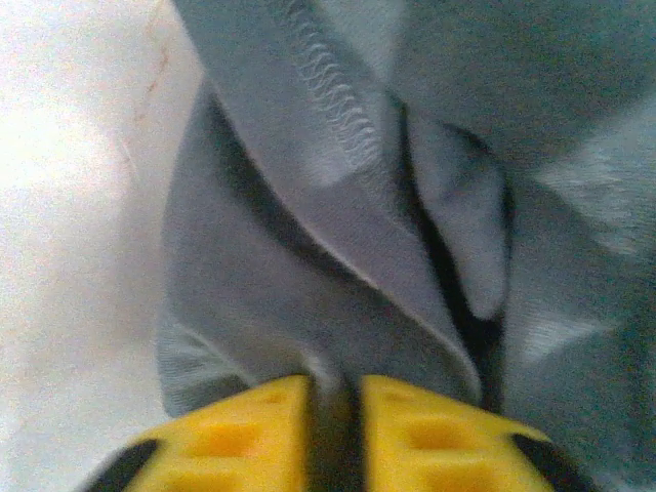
Operator: distance camera the surface at (x=272, y=415)
(in inches) A rough figure will do. Leave out the unit.
Robot: 3
Operator: Quick one: depth of the surface at (x=597, y=417) (inches)? A rough figure will do. Leave out the unit.
Robot: 3
Operator: Report the depth value at the surface at (x=191, y=290). (in inches) A rough figure will do. Leave out the unit.
Robot: 3
Operator: How far away from the viewer does the surface at (x=292, y=367) sit (inches)? A rough figure will do. Leave out the unit.
Robot: 3
Operator: is the surface at (x=459, y=423) further away than 6 inches from cam
Answer yes or no.
Robot: No.
